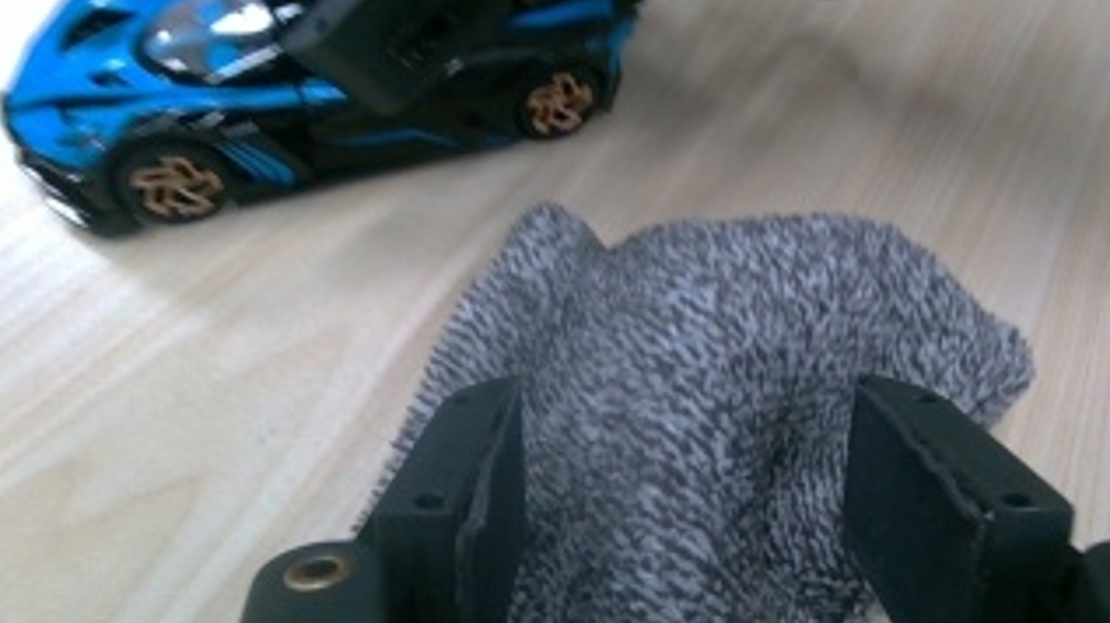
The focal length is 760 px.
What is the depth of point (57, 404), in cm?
15.0
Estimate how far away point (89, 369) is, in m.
0.154
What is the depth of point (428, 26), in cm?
16.4
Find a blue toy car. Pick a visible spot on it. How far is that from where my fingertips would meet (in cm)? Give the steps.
Where the fingertips would meet: pixel (678, 439), depth ≈ 11.4 cm
Blue toy car: pixel (218, 85), depth ≈ 16.5 cm
Ahead = object depth − fingertip depth = 16.5 − 11.4 = 5.1 cm
Right of the fingertips ≈ -9.6 cm
Down from the fingertips ≈ -7.4 cm
Total distance = √(ahead² + right² + down²) = √(5.1² + (-9.6)² + (-7.4)²) = 13.2 cm
